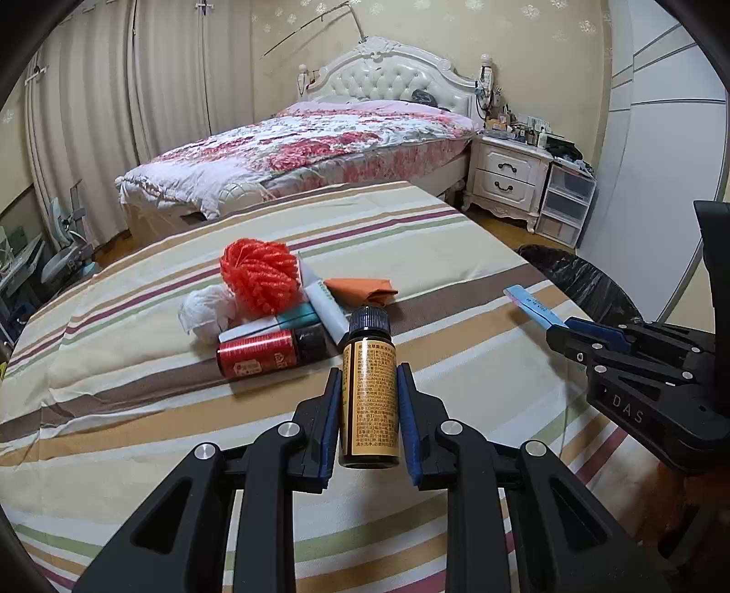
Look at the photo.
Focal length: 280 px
Operator: Depth of the surface at 432,522 from the viewer? Tell me briefly.
Robot: The camera is separated from the surface at 432,522 by 108 mm.
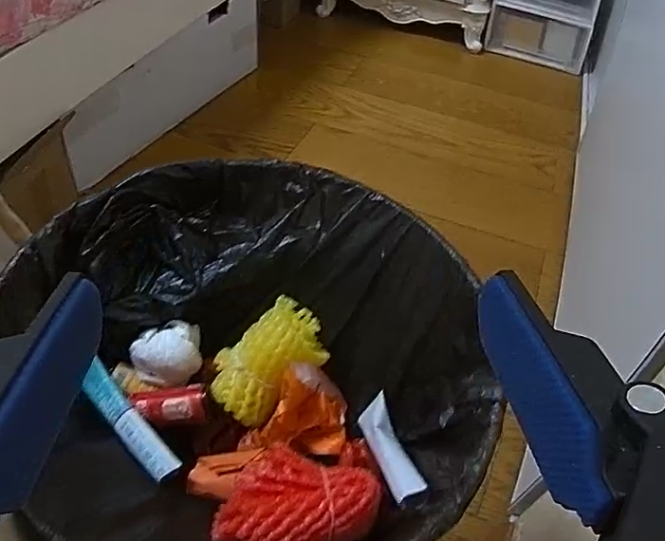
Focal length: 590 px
Operator: Depth of the surface at 82,20 from the viewer? Tell me briefly.
Robot: The camera is separated from the surface at 82,20 by 864 mm.
